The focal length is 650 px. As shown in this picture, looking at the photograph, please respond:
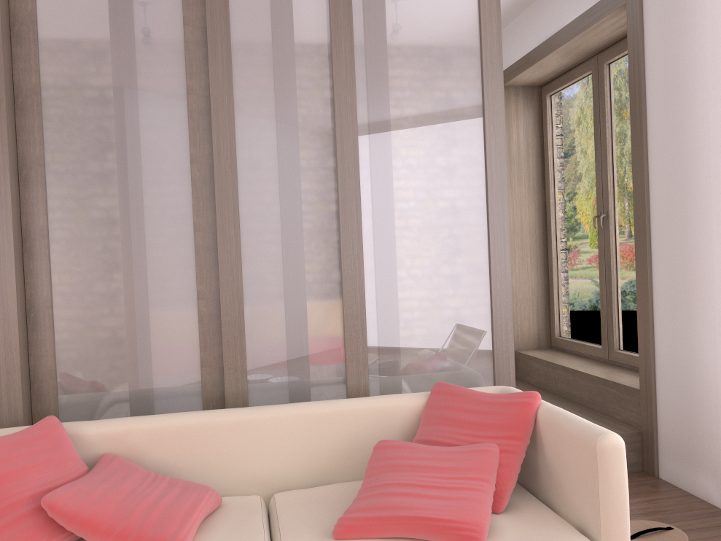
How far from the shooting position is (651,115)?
3641 millimetres

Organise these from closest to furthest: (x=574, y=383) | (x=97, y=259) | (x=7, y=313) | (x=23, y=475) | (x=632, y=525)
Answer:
1. (x=23, y=475)
2. (x=632, y=525)
3. (x=7, y=313)
4. (x=97, y=259)
5. (x=574, y=383)

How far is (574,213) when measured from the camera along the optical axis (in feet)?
17.0

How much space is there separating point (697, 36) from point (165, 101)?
2.62 m

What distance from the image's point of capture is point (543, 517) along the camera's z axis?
7.16ft

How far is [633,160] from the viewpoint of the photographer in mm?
3775

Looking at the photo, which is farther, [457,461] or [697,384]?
[697,384]

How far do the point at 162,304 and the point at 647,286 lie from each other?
2663 millimetres

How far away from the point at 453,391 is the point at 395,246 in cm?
71

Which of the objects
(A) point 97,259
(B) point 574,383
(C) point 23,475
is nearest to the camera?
(C) point 23,475

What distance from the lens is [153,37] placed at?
9.25 feet

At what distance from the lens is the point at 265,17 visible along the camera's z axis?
286cm

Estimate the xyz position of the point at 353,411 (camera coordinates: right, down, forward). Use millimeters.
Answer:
(-30, 577, 2641)

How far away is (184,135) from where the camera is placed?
112 inches

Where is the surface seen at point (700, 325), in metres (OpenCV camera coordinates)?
(1.75, 0.28, 3.32)

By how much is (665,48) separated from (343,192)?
202 cm

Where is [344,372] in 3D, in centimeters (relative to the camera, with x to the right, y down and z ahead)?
(-7, 47, 294)

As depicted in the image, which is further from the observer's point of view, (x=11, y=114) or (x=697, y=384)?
(x=697, y=384)

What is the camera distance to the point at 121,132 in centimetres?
280

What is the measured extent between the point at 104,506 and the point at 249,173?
1.46 meters

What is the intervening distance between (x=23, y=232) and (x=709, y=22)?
3.34 metres

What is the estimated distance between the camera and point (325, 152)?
292 cm

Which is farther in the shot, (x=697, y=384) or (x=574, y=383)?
(x=574, y=383)
